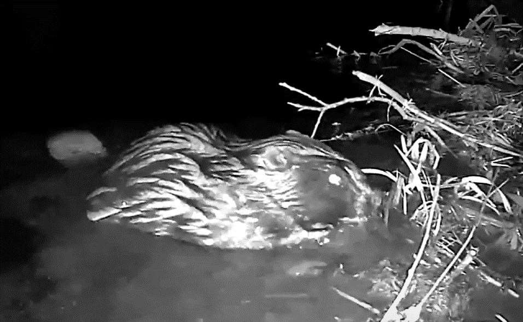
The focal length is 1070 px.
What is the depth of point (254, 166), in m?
2.37
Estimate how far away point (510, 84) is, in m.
2.78
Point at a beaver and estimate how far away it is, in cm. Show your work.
Location: (231, 189)
Edges: (93, 191), (378, 193)
Size in pixels = √((378 − 93)² + (193 − 191)²) = 285 px
True size ≈ 62.0 cm
Depth = focal length × true size / size in pixels = 1070 × 62.0 / 285 = 232.8 cm
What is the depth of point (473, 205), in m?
2.35
